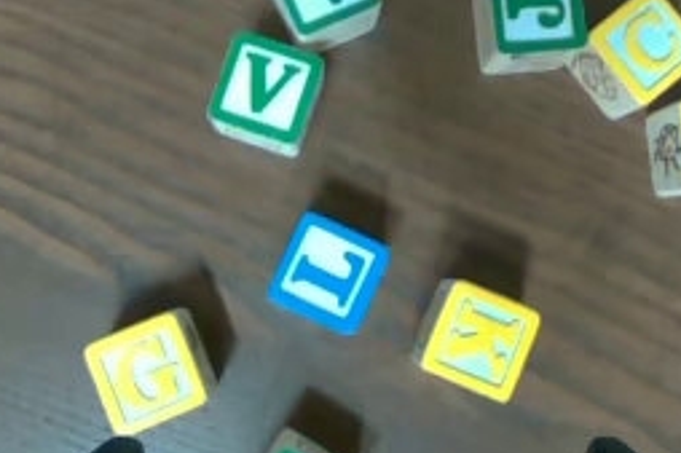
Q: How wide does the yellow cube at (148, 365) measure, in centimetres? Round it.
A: ~3 cm.
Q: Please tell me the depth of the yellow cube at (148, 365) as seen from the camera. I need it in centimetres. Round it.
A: ~27 cm.
